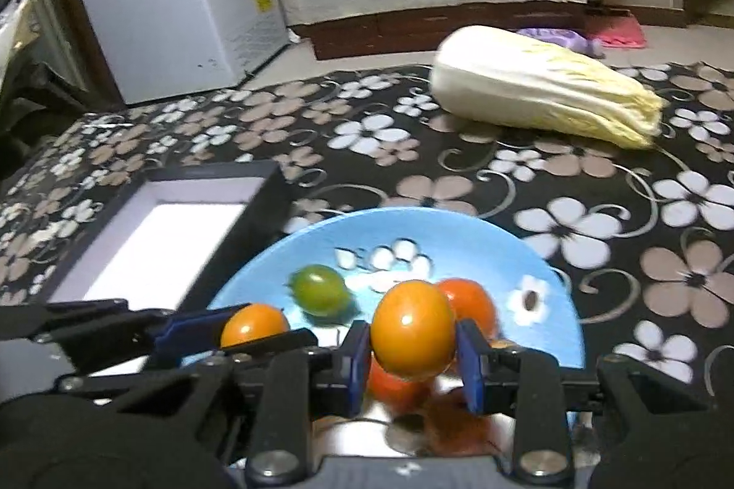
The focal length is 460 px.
[request] What distance separates the blue plate near (380,247) from the green tomato near (318,289)? In centimeters, please. Answer in JSON.
[reply] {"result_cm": 5}
[request] Do you know how wide the green tomato is? In centimeters, please. Answer in JSON.
[reply] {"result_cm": 3}
